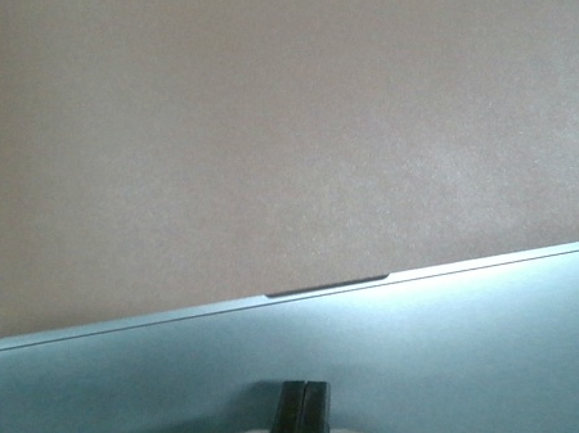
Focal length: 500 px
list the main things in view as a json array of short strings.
["brownish surface", "silvery flat object with a notched edge", "black gripper fingers"]
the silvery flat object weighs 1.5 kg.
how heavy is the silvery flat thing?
it weighs 1.5 kg.
How far is the point at x=436, y=347 from the point at x=256, y=413, in centimetres? A rough figure will do. Answer in JSON.
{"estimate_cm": 8}
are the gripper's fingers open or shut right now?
shut, pressed together
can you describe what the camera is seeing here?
a smooth silvery surface fills the lower part of the view, with a thin pale edge running at a slant and a dark notch in it. above that is a plain brownish surface. the tips of a black gripper poke in at the bottom.
How far away from the viewer does the point at x=436, y=347 sit, in centimetres? A rough figure will do. Answer in JSON.
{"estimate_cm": 21}
